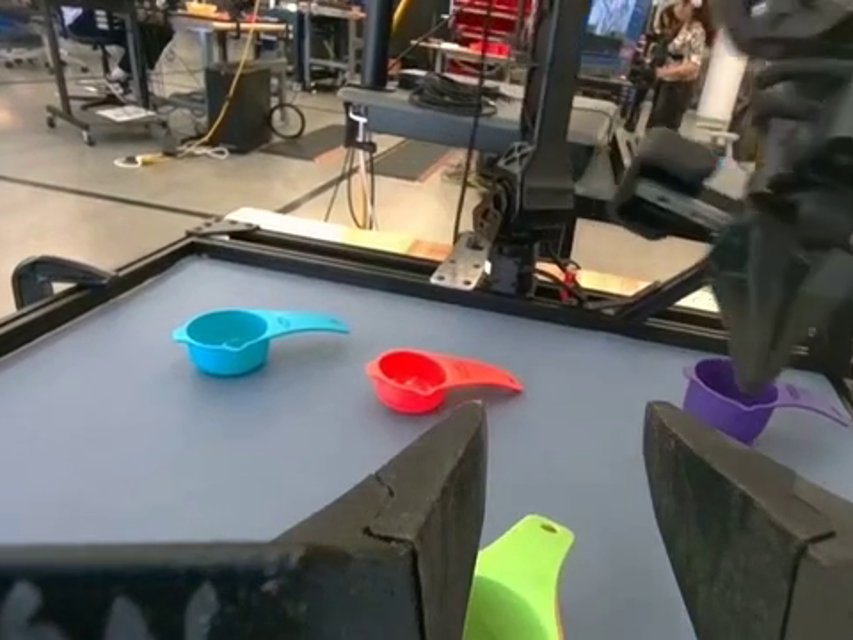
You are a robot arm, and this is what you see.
Is the fingertip distance to the blue cup at (228, 335) shorter than 600 millimeters? Yes or no?
Yes

Is the fingertip distance to the handle at (797, 393) shorter than 330 millimeters? Yes or no?
No

Is the fingertip distance to the purple cup at (736, 411) shorter than 800 millimeters? Yes or no?
Yes

